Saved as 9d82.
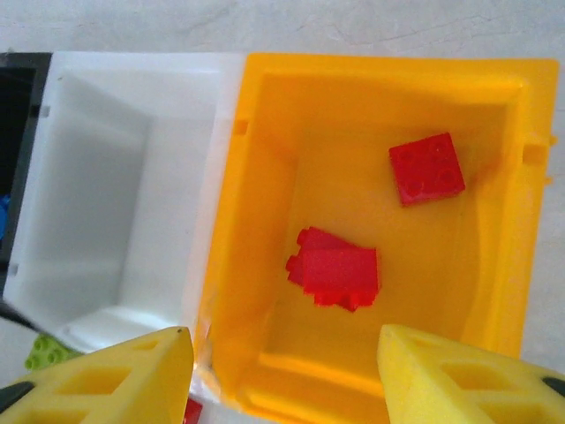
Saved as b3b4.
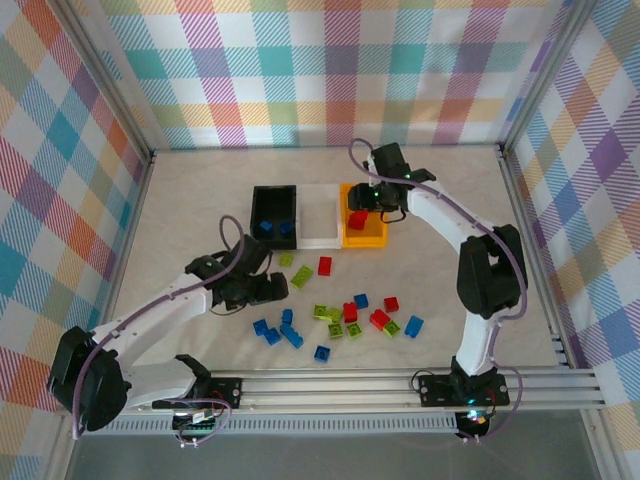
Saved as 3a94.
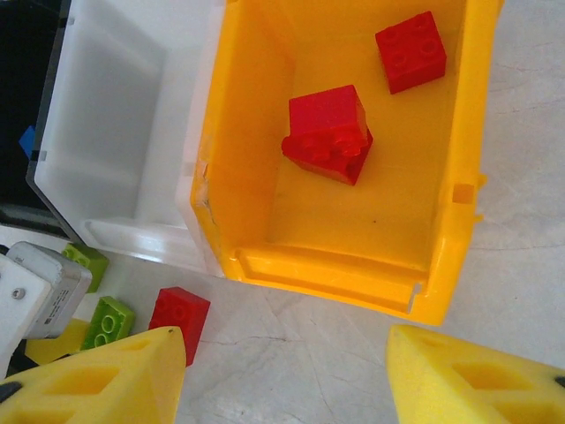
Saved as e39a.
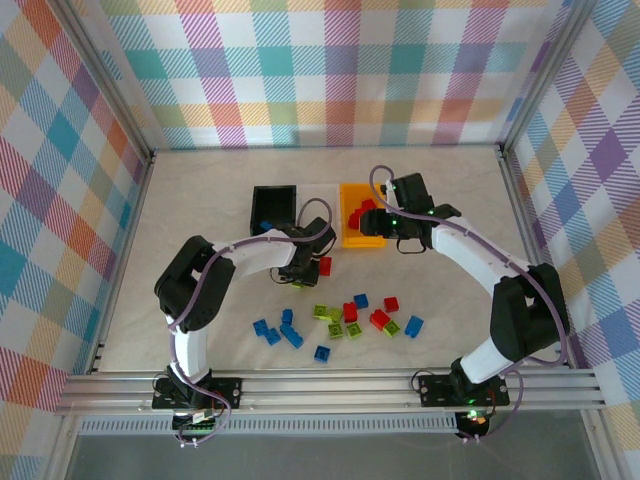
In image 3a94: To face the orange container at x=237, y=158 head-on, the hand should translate 2.4 cm left and 1.6 cm up.
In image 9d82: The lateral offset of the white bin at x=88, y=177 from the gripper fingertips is 11.9 cm left.
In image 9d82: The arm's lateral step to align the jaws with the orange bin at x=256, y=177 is 1.2 cm left.
